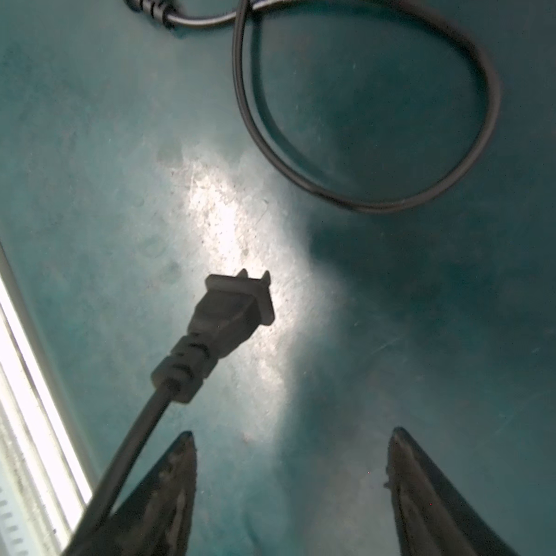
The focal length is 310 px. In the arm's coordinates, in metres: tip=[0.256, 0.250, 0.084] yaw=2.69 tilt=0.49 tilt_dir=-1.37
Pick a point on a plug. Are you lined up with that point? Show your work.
Plug: at (185, 367)
Where the gripper would land: (330, 362)
Offset right in the picture ≈ -0.027 m
Offset up in the picture ≈ 0.025 m
Picture right, in the arm's axes = (cos(yaw), sin(yaw)) = (cos(2.69), sin(2.69)) = (-0.900, 0.436)
Picture up, in the arm's axes = (-sin(yaw), cos(yaw)) = (-0.436, -0.900)
Move = offset right × picture right + offset up × picture up = -0.027 × (-0.900, 0.436) + 0.025 × (-0.436, -0.900) = (0.013, -0.034) m
Goal = tip + move = (0.256, 0.250) + (0.013, -0.034) = (0.269, 0.216) m
Length of the move = √(0.013² + (-0.034)²) = 0.036 m
Lined up (within 0.02 m)? 0.036 ≥ 0.02, so no
